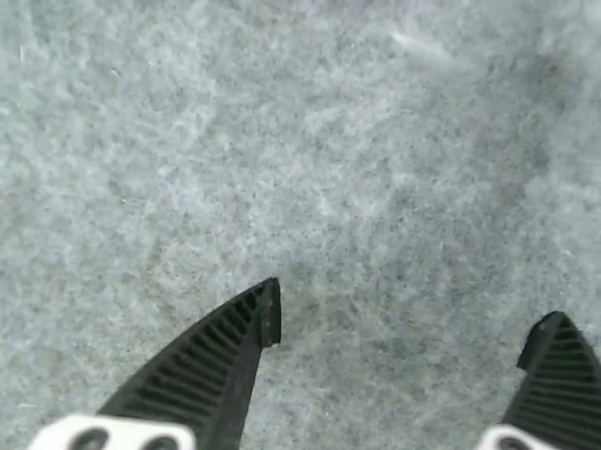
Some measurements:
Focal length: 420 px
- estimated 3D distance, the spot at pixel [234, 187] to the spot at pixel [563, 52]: 10.9 centimetres
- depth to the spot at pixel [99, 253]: 12.5 centimetres
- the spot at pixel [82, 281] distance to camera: 12.6 centimetres
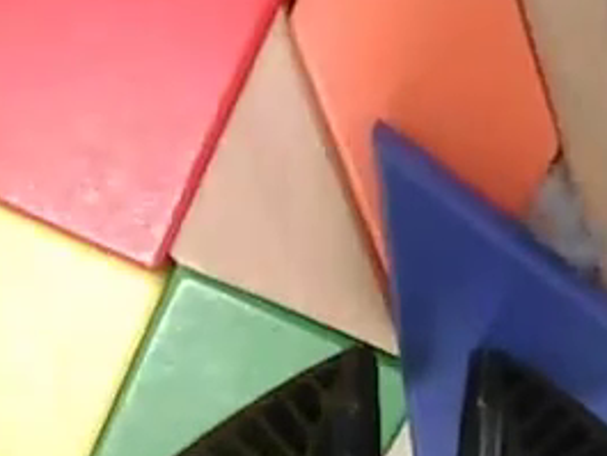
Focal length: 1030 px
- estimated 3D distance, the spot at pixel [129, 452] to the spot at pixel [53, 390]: 1.3 centimetres
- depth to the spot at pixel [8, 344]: 14.3 centimetres
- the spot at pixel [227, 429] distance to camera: 11.1 centimetres
